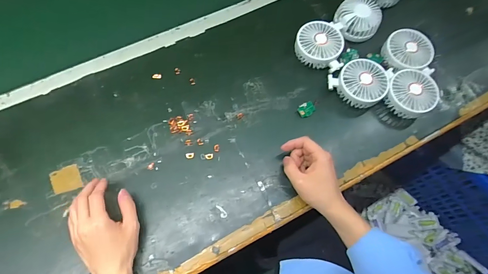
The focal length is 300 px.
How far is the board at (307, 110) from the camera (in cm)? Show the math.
Opposite edges: (298, 113), (314, 104)
True size ≈ 3.3 cm
Size in the image = √((314 - 298)² + (113 - 104)²) = 18 px
Distance = focal length · true size / size in the image = 300 · 3.3 / 18 = 55.0 cm
